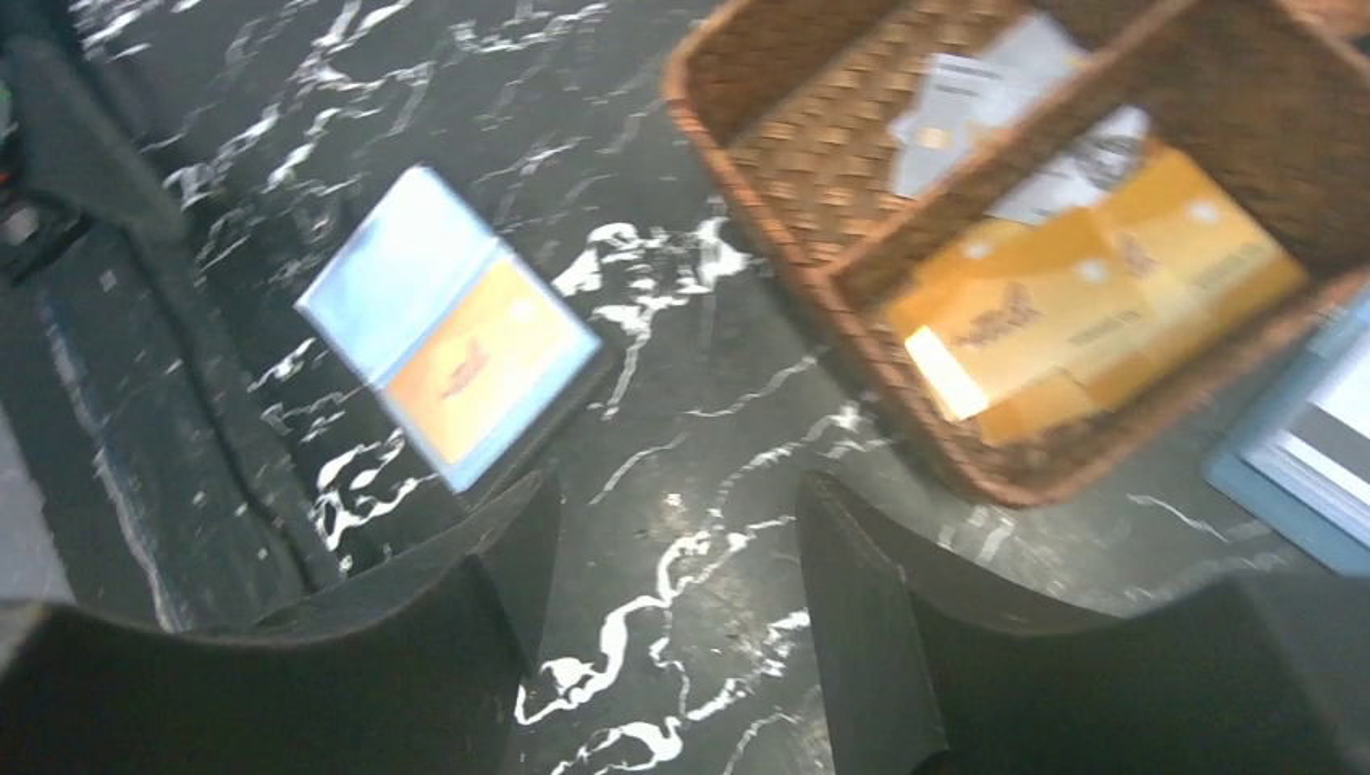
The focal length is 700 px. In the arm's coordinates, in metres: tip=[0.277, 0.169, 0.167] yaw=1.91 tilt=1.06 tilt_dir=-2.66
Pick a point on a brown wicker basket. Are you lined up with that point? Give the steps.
Brown wicker basket: at (797, 71)
Spot straight below the gripper: (768, 499)
Error right in the picture ≈ 0.021 m
Error up in the picture ≈ 0.179 m
Picture right, in the arm's axes = (cos(yaw), sin(yaw)) = (cos(1.91), sin(1.91)) = (-0.333, 0.943)
Picture up, in the arm's axes = (-sin(yaw), cos(yaw)) = (-0.943, -0.333)
Move = error right × picture right + error up × picture up = 0.021 × (-0.333, 0.943) + 0.179 × (-0.943, -0.333) = (-0.176, -0.040) m
Goal = tip + move = (0.277, 0.169) + (-0.176, -0.040) = (0.101, 0.129) m
Length of the move = √((-0.176)² + (-0.040)²) = 0.180 m
Lined up (within 0.02 m)? 0.180 ≥ 0.02, so no
